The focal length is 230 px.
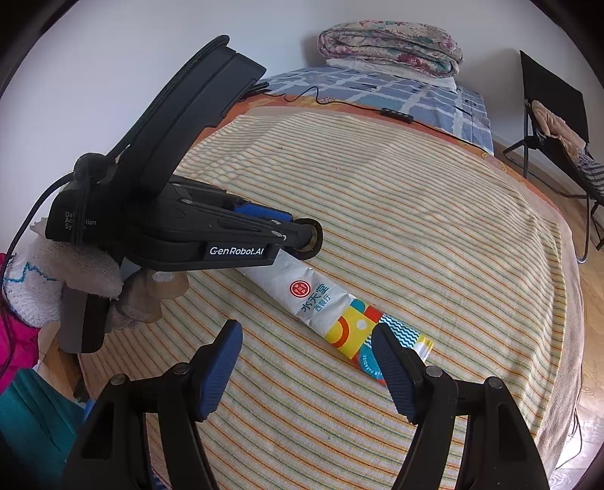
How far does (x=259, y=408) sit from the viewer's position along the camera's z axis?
0.128m

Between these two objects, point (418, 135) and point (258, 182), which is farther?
point (418, 135)

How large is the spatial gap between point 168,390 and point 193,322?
0.113 meters

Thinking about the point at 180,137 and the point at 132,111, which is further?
the point at 132,111

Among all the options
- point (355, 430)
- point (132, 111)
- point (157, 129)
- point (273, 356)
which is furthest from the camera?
point (132, 111)

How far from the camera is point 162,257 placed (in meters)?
0.077

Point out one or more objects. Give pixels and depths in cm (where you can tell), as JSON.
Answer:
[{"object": "inline remote", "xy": [396, 114], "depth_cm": 36.7}, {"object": "ring", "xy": [315, 237]}, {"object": "striped blanket", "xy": [415, 210], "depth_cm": 20.8}]

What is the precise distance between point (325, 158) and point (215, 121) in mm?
207

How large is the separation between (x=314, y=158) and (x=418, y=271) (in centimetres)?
18.2

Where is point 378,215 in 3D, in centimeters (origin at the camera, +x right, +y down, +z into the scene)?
(7.0, -4.4, 20.8)

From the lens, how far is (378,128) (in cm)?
29.7

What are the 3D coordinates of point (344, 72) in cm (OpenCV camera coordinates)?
(18.7, -87.5, 79.5)

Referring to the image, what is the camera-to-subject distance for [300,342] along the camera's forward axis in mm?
152

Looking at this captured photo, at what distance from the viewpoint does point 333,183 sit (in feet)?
0.772

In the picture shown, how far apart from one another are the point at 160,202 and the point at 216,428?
14.5 cm

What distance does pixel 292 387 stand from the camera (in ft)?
0.441

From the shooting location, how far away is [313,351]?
0.148m

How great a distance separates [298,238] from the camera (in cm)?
17.6
